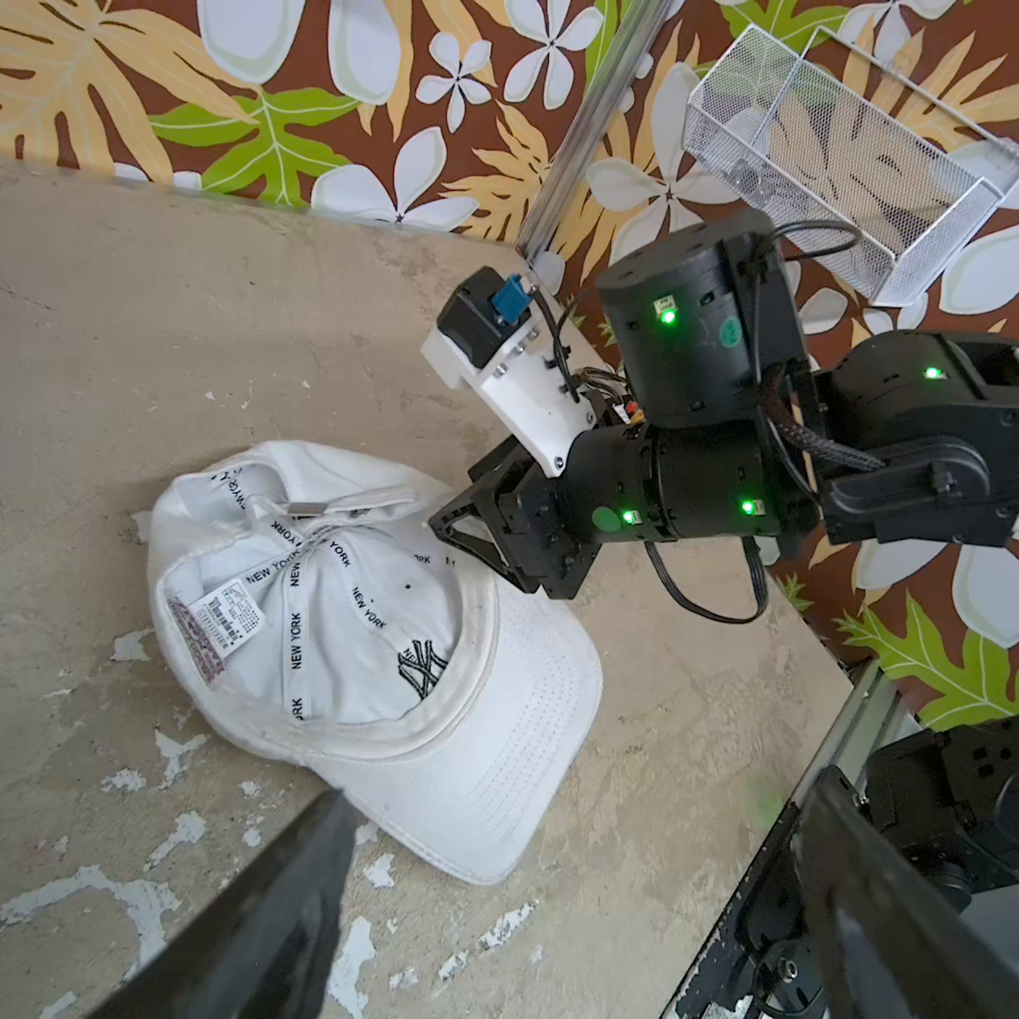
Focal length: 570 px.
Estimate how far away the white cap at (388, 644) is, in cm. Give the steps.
Physical span ≈ 28.4 cm
Endpoints: (157, 503), (573, 757)
Span in the image = sqrt((573 - 157)^2 + (757 - 503)^2) = 487 px
Depth = focal length * physical span / span in the image = 570 * 28.4 / 487 = 33.2 cm
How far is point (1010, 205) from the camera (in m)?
0.528
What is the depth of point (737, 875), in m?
0.413
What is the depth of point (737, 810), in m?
0.448
